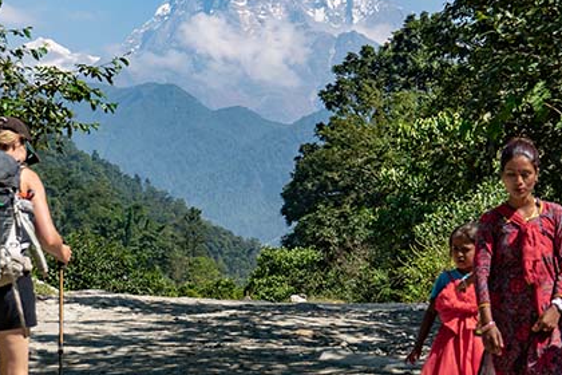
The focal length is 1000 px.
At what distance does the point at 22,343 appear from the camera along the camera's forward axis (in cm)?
593

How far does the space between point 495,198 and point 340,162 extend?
40206 mm

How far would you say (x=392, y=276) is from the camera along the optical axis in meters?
35.1

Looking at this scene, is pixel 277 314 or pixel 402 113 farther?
pixel 402 113

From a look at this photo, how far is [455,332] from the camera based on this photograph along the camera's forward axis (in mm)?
6658

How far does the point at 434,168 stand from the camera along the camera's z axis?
491 inches

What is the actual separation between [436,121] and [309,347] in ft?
53.9

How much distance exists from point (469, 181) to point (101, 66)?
15.5ft

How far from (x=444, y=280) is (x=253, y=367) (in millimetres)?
5417

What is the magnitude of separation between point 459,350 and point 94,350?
759 cm

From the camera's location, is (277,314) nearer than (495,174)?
No

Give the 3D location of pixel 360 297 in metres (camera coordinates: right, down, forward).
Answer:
(3.05, 4.25, 38.37)

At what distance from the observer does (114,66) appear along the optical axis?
12.8 meters

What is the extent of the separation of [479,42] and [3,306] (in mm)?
7000

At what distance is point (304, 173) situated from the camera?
227 feet

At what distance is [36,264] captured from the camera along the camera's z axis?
20.2 feet

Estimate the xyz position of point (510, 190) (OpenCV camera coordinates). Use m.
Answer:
(1.36, 0.02, 6.03)

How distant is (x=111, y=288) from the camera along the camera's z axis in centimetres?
4666

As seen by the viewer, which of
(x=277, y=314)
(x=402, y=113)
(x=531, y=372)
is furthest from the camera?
(x=402, y=113)

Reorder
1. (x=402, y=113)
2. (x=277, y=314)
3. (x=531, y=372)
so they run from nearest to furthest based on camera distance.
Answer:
(x=531, y=372) < (x=277, y=314) < (x=402, y=113)

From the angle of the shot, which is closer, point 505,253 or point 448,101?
point 505,253

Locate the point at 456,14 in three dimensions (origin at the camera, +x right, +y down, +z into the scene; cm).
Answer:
(255, -251, 1477)

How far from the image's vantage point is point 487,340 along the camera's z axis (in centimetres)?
590
